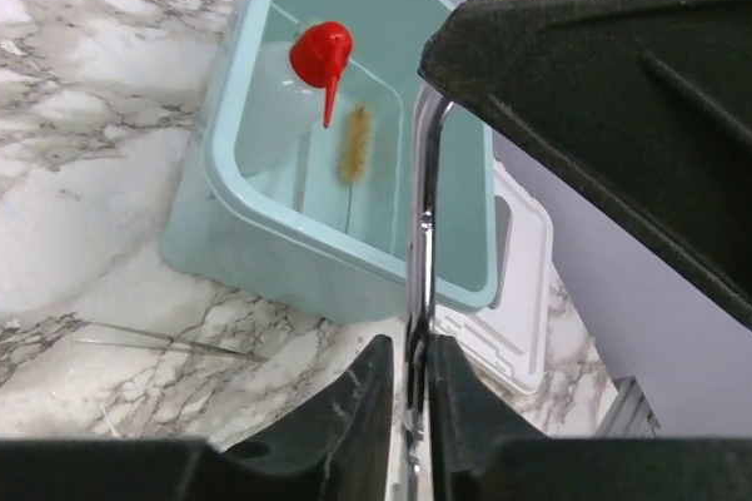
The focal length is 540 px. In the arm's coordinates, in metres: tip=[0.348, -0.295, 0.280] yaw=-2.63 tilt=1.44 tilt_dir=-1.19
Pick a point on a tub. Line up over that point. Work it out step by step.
Tub: at (282, 259)
Where the gripper would land: (413, 346)
Offset right in the picture ≈ 0.040 m (measured in the arm's xy plane; from this camera angle, the point appears left of the landing spot)
Offset up in the picture ≈ 0.120 m
Picture right, in the arm's axes = (cos(yaw), sin(yaw)) = (cos(-2.63), sin(-2.63)) = (-0.872, -0.490)
Picture up, in the arm's axes = (-sin(yaw), cos(yaw)) = (0.490, -0.872)
Move = offset right · picture right + offset up · picture up = 0.040 · (-0.872, -0.490) + 0.120 · (0.490, -0.872) = (0.024, -0.124) m
New position = tip + move = (0.348, -0.295) + (0.024, -0.124) = (0.372, -0.419) m
Length of the move = √(0.024² + (-0.124)²) = 0.126 m
Lined up before moving (within 0.02 m)? 0.126 ≥ 0.02, so no
